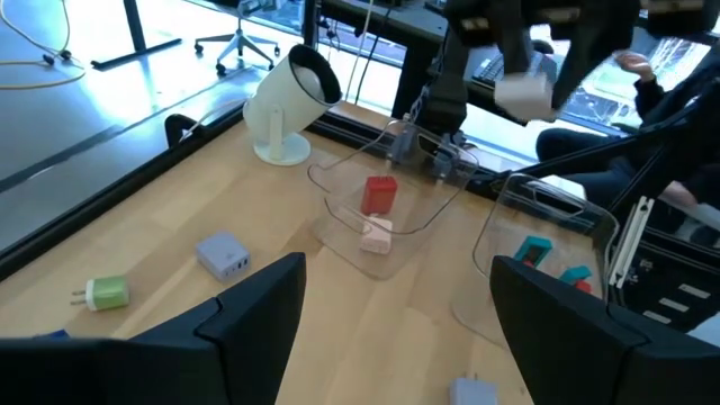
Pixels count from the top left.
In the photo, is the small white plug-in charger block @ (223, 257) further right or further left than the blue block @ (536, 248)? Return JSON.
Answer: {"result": "left"}
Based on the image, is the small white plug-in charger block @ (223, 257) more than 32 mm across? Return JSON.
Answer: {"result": true}
